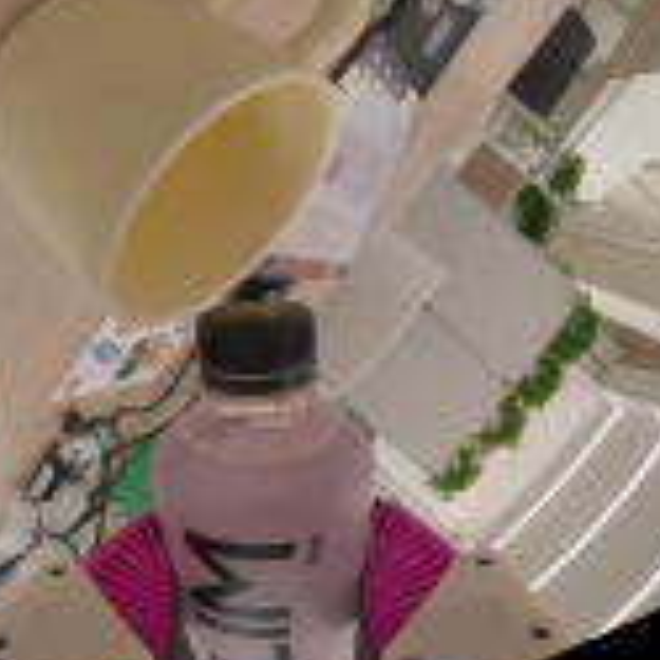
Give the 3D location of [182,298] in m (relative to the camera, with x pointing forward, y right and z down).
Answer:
(0.149, -0.049, -0.011)

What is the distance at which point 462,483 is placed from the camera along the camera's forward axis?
293.7 centimetres

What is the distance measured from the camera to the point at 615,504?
6005 millimetres

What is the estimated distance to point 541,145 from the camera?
117.12 inches

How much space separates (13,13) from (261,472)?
0.480ft

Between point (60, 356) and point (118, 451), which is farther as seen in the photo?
point (118, 451)

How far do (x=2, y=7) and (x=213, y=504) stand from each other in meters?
0.148

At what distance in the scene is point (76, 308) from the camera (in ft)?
0.795

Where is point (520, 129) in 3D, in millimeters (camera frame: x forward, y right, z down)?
(3114, 1518, -1517)

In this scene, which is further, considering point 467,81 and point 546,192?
point 546,192

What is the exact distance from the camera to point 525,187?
9.721ft

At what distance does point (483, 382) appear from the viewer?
2.810 metres

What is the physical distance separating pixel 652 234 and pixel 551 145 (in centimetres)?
304.0

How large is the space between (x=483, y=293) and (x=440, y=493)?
1354 millimetres

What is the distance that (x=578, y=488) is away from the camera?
684.6 centimetres

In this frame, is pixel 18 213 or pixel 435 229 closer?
pixel 18 213

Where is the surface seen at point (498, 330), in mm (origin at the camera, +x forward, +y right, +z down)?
(2794, 1077, 6)

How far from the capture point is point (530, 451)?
24.171ft

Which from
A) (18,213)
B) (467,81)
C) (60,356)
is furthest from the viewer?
(467,81)

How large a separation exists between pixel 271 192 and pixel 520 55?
90.9 cm

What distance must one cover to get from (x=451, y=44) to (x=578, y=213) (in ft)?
21.219

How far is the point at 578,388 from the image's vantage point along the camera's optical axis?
24.171 feet

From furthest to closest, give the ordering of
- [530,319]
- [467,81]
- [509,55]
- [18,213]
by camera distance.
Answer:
[530,319], [509,55], [467,81], [18,213]
